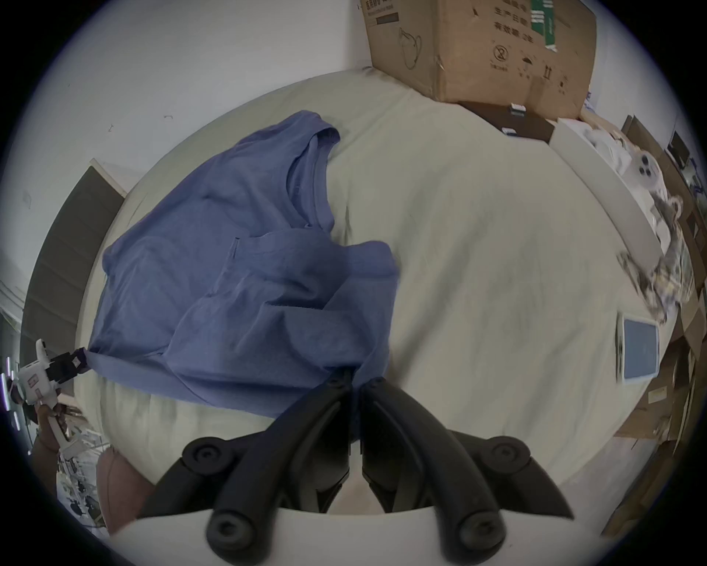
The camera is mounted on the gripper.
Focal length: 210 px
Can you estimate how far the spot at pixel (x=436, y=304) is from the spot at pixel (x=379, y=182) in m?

~0.141 m

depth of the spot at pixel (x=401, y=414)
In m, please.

~0.065 m

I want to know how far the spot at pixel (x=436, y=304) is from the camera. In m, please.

~0.147 m

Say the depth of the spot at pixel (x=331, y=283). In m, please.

~0.162 m

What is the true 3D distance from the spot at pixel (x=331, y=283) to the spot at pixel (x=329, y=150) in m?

~0.199 m

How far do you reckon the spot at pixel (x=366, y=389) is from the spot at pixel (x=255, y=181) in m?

~0.252 m

